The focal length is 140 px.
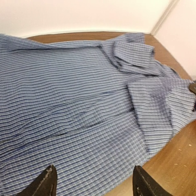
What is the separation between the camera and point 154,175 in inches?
10.15

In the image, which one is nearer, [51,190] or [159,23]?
[51,190]

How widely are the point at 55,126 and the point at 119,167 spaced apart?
0.455ft

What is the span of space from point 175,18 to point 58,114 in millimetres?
792

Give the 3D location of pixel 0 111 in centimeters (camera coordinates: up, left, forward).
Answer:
(-2.5, 18.3, 21.4)

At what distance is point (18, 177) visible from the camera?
0.168 m

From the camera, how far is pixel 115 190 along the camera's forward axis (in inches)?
8.51

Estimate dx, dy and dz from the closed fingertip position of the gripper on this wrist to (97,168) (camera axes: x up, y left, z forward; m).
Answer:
(-0.066, -0.002, 0.124)

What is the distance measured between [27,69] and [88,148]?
0.223m

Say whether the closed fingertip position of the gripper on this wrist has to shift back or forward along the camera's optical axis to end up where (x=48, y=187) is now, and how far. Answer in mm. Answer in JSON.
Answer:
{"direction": "back", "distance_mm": 19}

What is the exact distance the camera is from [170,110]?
0.285 metres

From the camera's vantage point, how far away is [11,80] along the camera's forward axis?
0.842ft

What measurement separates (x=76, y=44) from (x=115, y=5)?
0.275 metres

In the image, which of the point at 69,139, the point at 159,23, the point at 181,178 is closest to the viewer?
the point at 69,139

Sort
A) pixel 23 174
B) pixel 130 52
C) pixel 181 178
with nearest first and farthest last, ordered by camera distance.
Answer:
pixel 23 174
pixel 181 178
pixel 130 52

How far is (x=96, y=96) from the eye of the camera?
31.5 cm

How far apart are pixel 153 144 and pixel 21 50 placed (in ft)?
1.258

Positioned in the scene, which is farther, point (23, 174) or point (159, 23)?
point (159, 23)

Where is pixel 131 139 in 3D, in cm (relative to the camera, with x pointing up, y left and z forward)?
(-8.3, -6.8, 25.9)

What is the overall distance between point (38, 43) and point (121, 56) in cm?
23.7

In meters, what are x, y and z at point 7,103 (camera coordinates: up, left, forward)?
(-0.010, 0.176, 0.227)

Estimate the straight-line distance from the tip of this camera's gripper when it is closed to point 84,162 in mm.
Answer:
140

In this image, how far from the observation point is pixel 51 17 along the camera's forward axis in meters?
0.387

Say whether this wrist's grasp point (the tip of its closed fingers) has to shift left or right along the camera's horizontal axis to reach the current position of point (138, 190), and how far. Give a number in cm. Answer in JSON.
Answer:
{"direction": "right", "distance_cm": 3.0}

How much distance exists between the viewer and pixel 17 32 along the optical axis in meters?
0.352

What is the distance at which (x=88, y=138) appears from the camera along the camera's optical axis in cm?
25.0
